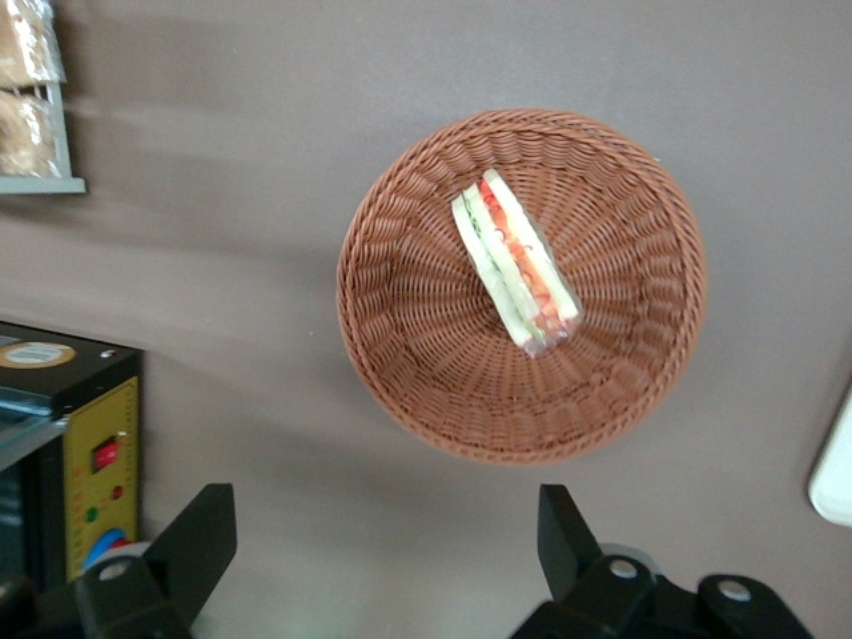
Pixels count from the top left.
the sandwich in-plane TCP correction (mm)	right by 72, then up by 63
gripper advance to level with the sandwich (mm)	214
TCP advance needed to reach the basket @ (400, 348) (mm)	316
